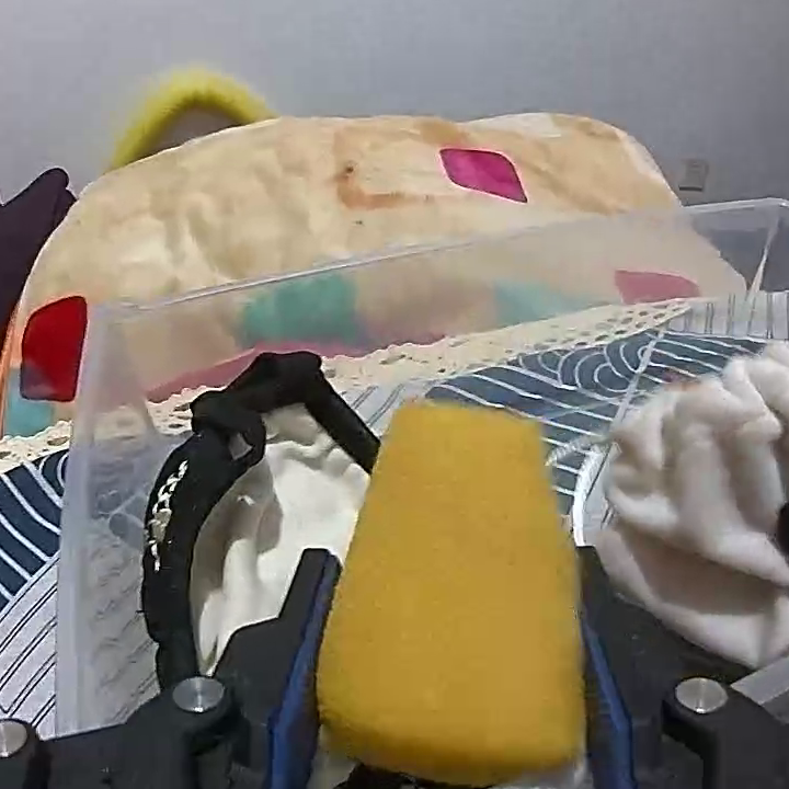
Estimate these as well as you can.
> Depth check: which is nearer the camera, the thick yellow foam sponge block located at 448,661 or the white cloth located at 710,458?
thick yellow foam sponge block
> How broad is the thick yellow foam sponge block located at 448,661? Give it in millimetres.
37
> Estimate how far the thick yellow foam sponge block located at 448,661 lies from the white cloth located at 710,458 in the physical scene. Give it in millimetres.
80
